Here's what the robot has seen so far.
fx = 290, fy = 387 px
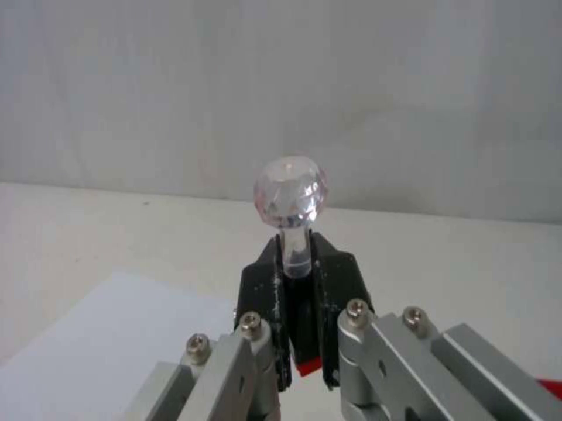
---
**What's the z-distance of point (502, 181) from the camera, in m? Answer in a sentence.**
It's roughly 0.338 m from the lens.

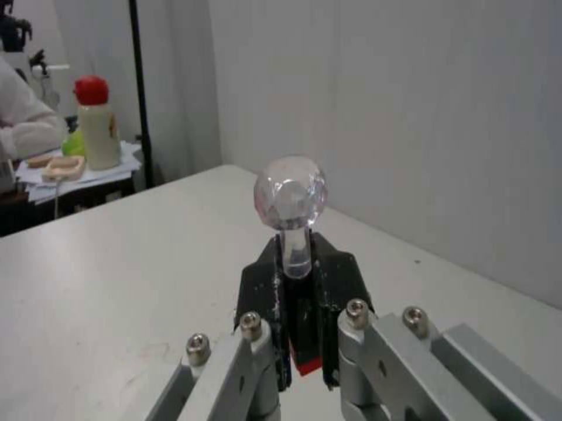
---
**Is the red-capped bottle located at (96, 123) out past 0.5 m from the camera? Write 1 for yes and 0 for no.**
1

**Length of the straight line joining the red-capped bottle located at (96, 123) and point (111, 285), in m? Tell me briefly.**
approx 0.571 m

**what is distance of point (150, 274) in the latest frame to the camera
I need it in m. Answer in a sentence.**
That's 0.367 m.

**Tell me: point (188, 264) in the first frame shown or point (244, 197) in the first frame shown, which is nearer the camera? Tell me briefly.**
Should be point (188, 264) in the first frame shown.

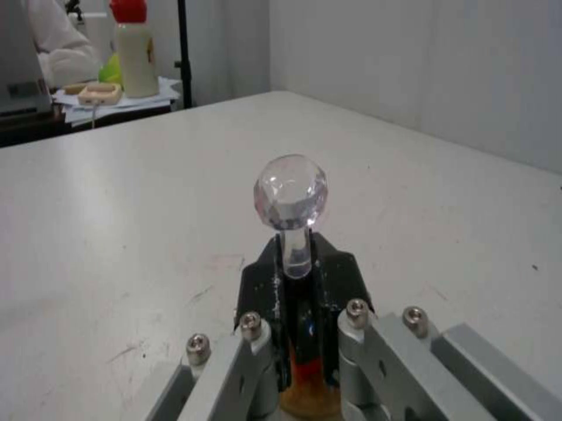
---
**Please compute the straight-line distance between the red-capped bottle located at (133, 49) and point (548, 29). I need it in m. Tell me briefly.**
~0.780 m

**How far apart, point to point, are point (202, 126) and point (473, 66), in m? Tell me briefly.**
About 0.366 m.

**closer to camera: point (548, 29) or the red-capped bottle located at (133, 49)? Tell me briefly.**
Going with point (548, 29).

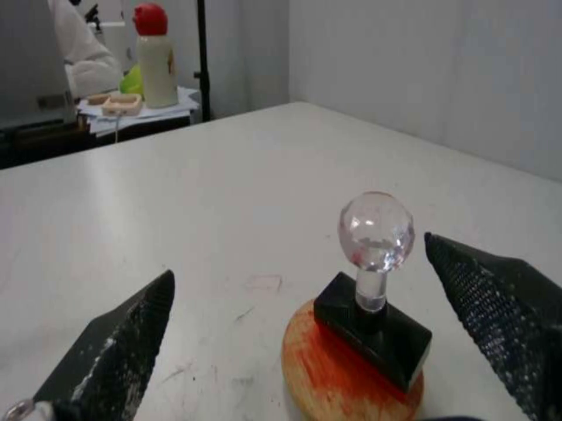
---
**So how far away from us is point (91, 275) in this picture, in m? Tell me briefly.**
Looks like 0.211 m.

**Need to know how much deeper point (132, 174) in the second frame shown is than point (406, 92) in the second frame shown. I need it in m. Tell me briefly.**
0.458 m behind.

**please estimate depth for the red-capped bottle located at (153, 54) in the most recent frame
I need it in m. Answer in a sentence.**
That's 0.717 m.

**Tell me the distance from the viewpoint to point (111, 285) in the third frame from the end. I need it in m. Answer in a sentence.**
It's 0.351 m away.

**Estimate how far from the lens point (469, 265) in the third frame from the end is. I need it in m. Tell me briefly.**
About 0.353 m.

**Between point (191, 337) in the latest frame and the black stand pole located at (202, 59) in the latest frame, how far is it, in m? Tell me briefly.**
About 0.712 m.

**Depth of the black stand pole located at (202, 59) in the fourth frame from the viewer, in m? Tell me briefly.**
0.761 m from the camera.

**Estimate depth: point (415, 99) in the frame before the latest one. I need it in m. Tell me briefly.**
Maybe 0.394 m.

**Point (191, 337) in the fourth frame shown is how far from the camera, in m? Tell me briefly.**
Maybe 0.171 m.

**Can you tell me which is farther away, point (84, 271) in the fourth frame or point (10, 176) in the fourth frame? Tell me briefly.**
Probably point (10, 176) in the fourth frame.

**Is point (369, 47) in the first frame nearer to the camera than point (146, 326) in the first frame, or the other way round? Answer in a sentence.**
It's point (146, 326) in the first frame.

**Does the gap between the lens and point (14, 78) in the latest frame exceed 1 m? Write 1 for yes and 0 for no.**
0

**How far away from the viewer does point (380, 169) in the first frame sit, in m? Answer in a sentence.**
Point (380, 169) in the first frame sits about 0.376 m away.

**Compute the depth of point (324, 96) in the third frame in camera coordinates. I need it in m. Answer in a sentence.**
The depth is 0.530 m.

